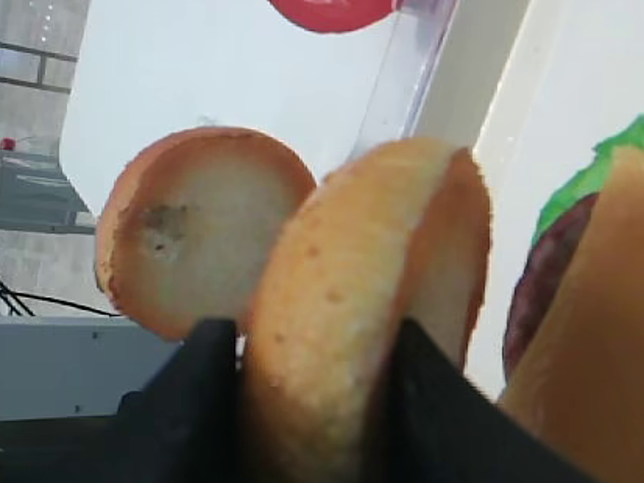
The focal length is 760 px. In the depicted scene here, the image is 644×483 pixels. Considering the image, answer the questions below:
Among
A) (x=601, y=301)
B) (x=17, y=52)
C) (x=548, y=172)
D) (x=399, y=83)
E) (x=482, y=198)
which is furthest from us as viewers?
(x=17, y=52)

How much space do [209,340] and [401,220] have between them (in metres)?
0.032

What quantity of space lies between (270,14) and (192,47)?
0.299ft

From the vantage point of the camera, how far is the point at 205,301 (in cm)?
31.2

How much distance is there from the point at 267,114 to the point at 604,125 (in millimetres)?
205

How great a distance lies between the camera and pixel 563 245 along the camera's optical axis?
186 mm

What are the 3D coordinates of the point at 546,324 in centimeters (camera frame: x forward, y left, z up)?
(18.1, -5.3, -2.0)

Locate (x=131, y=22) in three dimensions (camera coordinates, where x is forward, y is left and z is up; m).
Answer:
(0.564, 0.143, 0.164)

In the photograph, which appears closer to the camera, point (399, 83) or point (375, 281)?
point (375, 281)

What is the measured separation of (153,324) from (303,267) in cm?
21.0

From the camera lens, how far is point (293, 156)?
317 millimetres

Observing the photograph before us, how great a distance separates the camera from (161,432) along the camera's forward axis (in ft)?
0.275

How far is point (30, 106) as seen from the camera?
4.011m

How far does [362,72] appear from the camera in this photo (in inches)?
13.36

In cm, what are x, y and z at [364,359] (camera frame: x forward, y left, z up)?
(9.8, -0.5, -1.5)

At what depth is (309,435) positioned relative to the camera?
0.097m

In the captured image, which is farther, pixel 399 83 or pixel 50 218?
pixel 50 218

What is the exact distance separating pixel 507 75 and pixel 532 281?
10.1 centimetres

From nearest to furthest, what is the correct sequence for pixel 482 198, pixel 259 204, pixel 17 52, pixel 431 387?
pixel 431 387 < pixel 482 198 < pixel 259 204 < pixel 17 52

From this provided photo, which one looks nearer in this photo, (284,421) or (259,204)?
(284,421)

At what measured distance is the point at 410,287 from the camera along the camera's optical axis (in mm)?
110

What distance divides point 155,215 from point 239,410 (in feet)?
0.634

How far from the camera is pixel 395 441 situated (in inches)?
4.04
